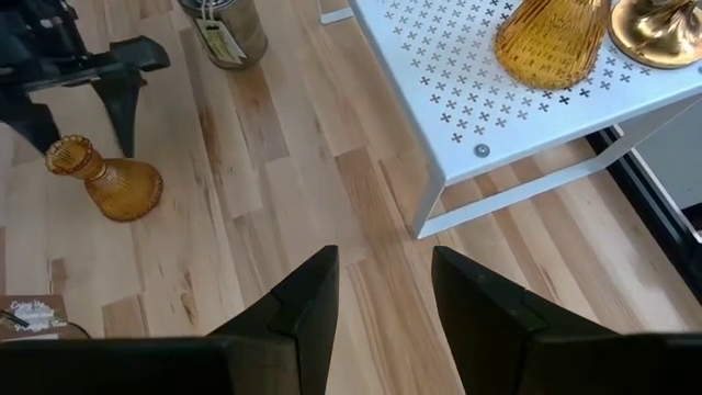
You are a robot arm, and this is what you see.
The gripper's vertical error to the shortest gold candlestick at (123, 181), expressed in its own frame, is 5.4 centimeters down.
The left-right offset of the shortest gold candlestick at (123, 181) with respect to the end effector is 25.2 centimeters to the left.
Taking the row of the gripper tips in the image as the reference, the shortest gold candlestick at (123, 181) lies above it.
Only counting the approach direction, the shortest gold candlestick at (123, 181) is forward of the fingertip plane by 25.0 centimeters.
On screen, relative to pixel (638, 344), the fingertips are higher.
